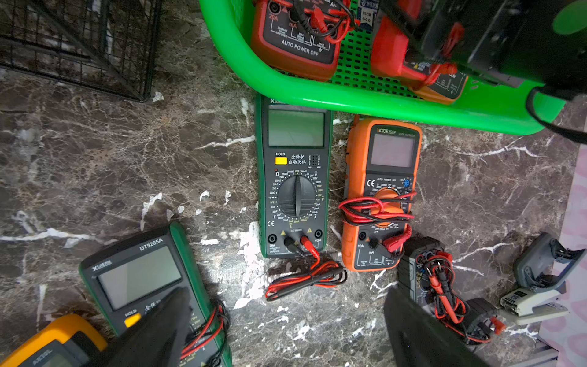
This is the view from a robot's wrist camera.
**Question:** If a robot used the green multimeter located at (135, 272)'s position as its estimate of where the red multimeter located at (288, 43) is, which way would that estimate be off in the image, right or left?
**Answer:** left

**Question:** With the camera turned upside down around its lens axis, which side of the orange multimeter located at (384, 144) would the red multimeter located at (288, 43) be on, left or right?
**Answer:** right

**Question:** Suppose the orange multimeter located at (384, 144) gets packed so it sits right over the green multimeter located at (135, 272). In the photo, does the orange multimeter located at (384, 144) move right or left?
**Answer:** left

**Question:** With image rows numbered from the top starting at zero, is the row number of the green multimeter located at (135, 272) larger than that of the orange multimeter located at (384, 144)?
**Answer:** yes

